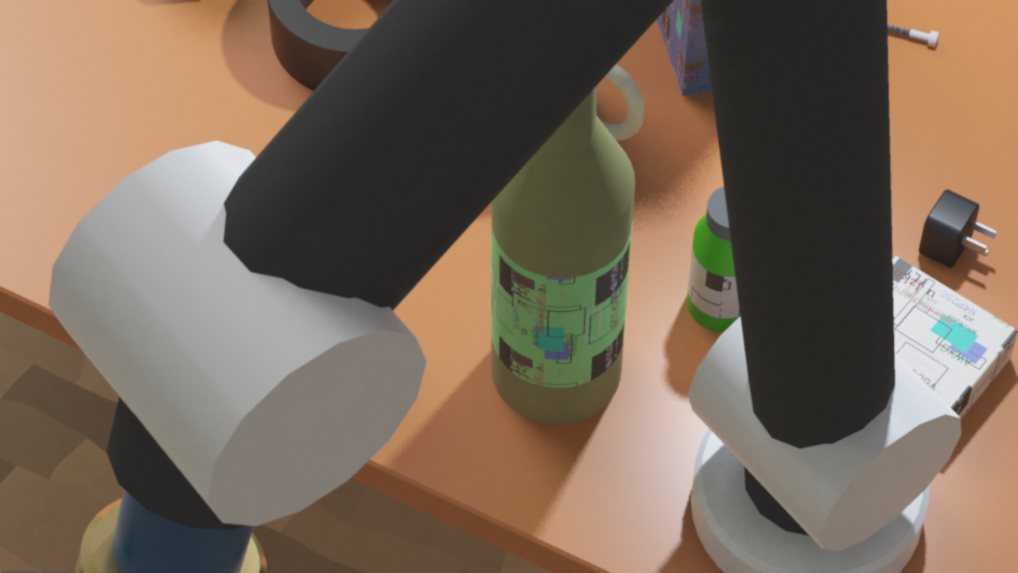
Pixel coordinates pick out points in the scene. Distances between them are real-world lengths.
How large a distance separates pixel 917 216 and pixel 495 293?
0.980 ft

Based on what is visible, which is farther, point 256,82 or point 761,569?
point 256,82

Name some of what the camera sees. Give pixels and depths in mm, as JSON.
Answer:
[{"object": "bottle", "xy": [562, 273], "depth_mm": 1508}]

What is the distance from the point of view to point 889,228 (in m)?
1.32

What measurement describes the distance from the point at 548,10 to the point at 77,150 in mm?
787

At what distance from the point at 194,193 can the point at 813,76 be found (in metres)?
0.26

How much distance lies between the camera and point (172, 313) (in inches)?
40.80

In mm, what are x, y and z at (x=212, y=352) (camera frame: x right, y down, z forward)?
(-107, 24, 1026)

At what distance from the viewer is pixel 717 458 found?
1.58 metres

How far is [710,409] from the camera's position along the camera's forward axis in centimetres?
151.7

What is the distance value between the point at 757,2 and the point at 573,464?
559mm

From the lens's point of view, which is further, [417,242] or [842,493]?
[842,493]

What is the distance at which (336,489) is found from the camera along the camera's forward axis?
95.95 inches

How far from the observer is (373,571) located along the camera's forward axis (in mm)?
2393

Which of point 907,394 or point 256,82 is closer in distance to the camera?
point 907,394

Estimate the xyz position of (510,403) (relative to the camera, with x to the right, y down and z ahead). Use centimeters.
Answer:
(0.1, 6.8, 163.8)

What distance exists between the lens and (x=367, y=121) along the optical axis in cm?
102.5

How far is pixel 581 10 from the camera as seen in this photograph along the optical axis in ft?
3.31
